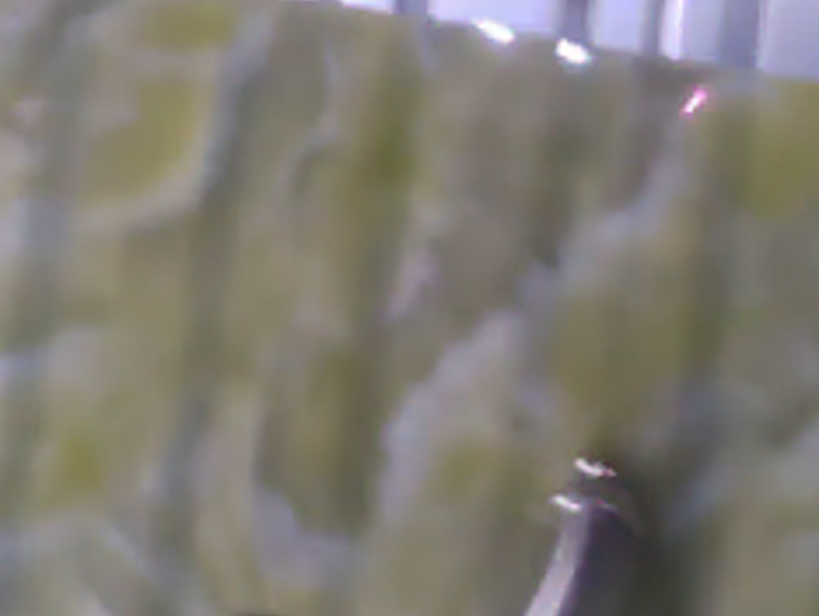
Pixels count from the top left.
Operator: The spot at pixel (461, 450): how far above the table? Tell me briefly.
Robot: Its height is 0 millimeters.
